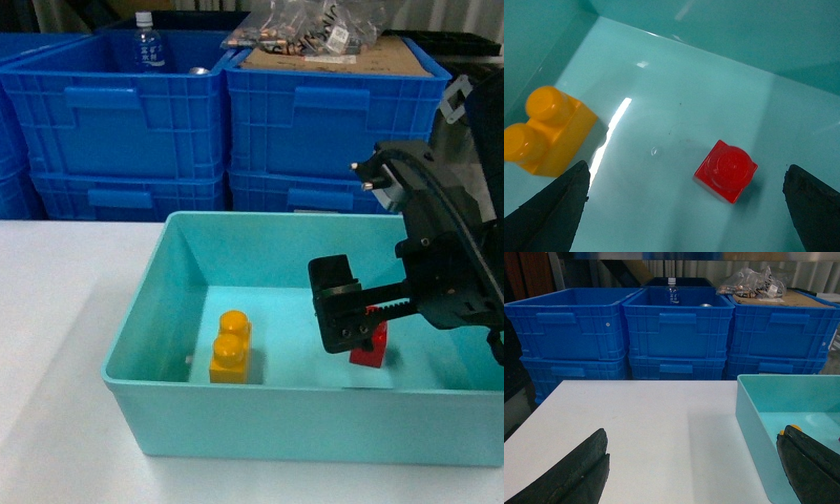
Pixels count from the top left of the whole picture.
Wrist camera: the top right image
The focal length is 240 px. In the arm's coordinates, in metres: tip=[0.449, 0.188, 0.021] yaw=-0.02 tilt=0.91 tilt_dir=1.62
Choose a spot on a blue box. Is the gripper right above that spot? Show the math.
Blue box: at (666, 87)
Spot straight below the gripper: (685, 188)
Offset right in the picture ≈ -0.017 m
Offset up in the picture ≈ 0.091 m
Picture right, in the arm's axes = (cos(yaw), sin(yaw)) = (cos(-0.02), sin(-0.02)) = (1.000, -0.020)
Picture up, in the arm's axes = (-sin(yaw), cos(yaw)) = (0.020, 1.000)
Move = offset right × picture right + offset up × picture up = -0.017 × (1.000, -0.020) + 0.091 × (0.020, 1.000) = (-0.015, 0.091) m
New position = tip + move = (0.449, 0.188) + (-0.015, 0.091) = (0.434, 0.279) m
Length of the move = √((-0.015)² + 0.091²) = 0.092 m
Lined up (within 0.02 m)? 0.092 ≥ 0.02, so no
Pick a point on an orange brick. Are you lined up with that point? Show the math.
Orange brick: at (545, 128)
Spot straight below the gripper: (685, 188)
Offset right in the picture ≈ -0.098 m
Offset up in the picture ≈ 0.036 m
Picture right, in the arm's axes = (cos(yaw), sin(yaw)) = (cos(-0.02), sin(-0.02)) = (1.000, -0.020)
Picture up, in the arm's axes = (-sin(yaw), cos(yaw)) = (0.020, 1.000)
Move = offset right × picture right + offset up × picture up = -0.098 × (1.000, -0.020) + 0.036 × (0.020, 1.000) = (-0.097, 0.038) m
New position = tip + move = (0.449, 0.188) + (-0.097, 0.038) = (0.352, 0.226) m
Length of the move = √((-0.097)² + 0.038²) = 0.104 m
Lined up (within 0.02 m)? 0.104 ≥ 0.02, so no
